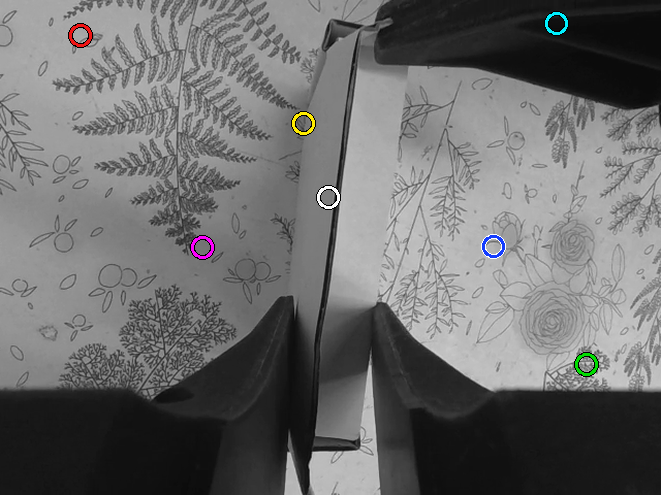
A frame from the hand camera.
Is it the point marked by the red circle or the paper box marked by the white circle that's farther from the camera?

The point marked by the red circle sits farther back.

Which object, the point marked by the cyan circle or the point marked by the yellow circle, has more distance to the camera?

Looks like the point marked by the yellow circle.

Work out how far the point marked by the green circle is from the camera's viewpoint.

It's about 24.2cm away.

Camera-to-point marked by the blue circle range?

Its depth is about 22.8cm.

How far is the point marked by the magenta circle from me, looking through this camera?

Maybe 20.7cm.

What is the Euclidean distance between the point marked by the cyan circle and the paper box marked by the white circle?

7.3cm

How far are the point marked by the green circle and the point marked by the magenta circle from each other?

21.6cm or so.

